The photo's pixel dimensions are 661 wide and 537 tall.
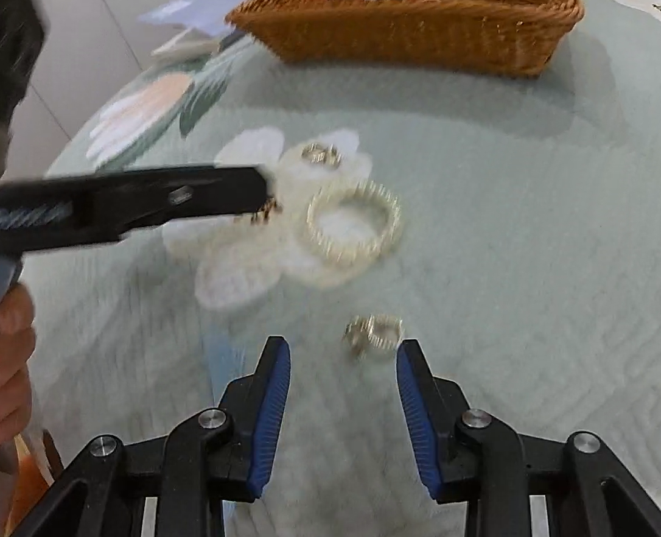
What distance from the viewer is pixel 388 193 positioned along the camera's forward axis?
184 millimetres

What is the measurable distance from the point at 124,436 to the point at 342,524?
109mm

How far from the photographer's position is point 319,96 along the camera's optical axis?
0.832 feet

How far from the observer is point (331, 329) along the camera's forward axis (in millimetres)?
151

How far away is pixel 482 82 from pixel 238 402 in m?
0.243

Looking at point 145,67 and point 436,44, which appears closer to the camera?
point 436,44

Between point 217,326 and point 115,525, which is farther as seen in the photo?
point 217,326

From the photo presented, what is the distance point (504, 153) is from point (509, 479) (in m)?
0.170

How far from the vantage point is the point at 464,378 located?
0.413 ft

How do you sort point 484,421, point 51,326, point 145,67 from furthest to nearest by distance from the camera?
point 145,67 → point 51,326 → point 484,421

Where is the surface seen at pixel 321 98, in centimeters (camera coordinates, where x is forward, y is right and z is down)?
(25.1, -0.7, -12.3)

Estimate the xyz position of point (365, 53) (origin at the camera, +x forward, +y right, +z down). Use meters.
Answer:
(0.255, 0.026, -0.166)

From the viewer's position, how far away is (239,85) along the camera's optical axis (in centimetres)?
30.0

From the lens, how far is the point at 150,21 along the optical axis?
39.0cm

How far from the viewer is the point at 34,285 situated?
23.2cm

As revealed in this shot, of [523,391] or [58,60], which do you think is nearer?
[523,391]

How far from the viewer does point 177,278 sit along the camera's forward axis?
190mm

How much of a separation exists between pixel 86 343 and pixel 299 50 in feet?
0.891

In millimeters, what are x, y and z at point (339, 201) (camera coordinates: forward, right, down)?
(190, 4, -34)

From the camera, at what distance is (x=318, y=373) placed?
142 mm

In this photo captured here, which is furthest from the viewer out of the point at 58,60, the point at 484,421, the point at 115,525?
the point at 58,60

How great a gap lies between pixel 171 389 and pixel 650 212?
248mm
